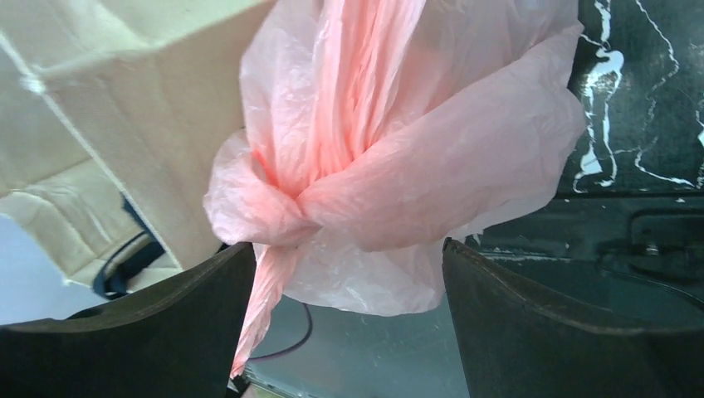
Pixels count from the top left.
<question>What's the length of the vector from point (475, 117) to point (138, 161) in millimeters? Answer in JSON.</question>
<answer>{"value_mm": 163}</answer>
<question>As seen in the photo, which lies farther from the camera: point (597, 122) or point (440, 361)? Answer in JSON.</question>
<answer>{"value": "point (440, 361)"}</answer>
<question>what depth is point (475, 117) at
(Unit: millimeters) Answer in JSON.</question>
<answer>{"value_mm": 147}</answer>
